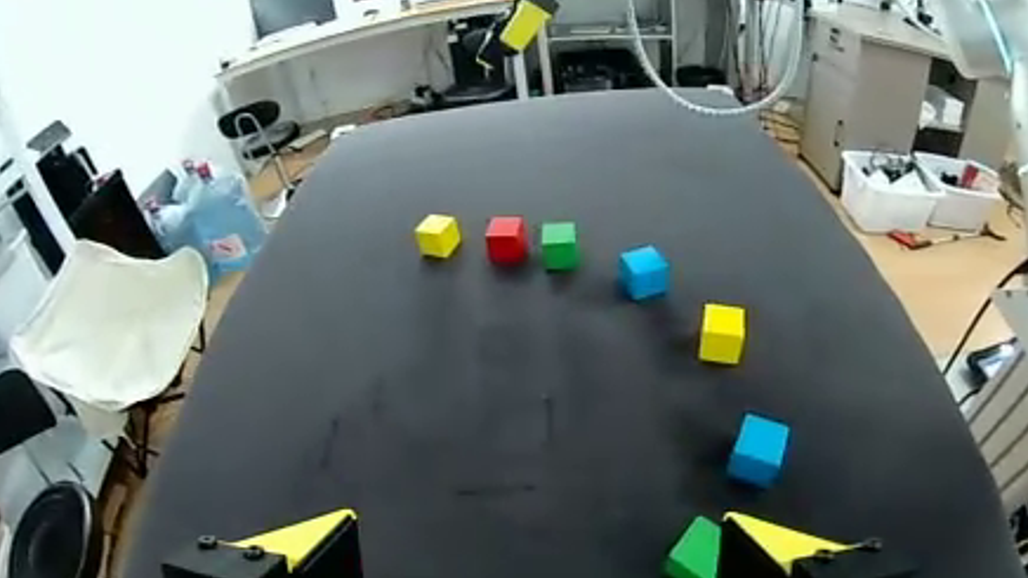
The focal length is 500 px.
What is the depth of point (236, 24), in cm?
225.6
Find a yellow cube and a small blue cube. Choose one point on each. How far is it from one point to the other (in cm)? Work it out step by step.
Yellow cube: at (720, 345), depth: about 34.4 cm
Small blue cube: at (642, 267), depth: about 39.4 cm
Offset across the image: about 7.9 cm
Depth offset = 39.4 - 34.4 = 5.0 cm
Total distance = sqrt(offset across the image^2 + depth offset^2) = sqrt(7.9^2 + 5.0^2) = 9.3 cm
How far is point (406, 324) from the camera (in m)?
0.42
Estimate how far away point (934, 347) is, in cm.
122.1
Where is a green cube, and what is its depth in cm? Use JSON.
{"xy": [694, 557], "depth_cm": 23.4}
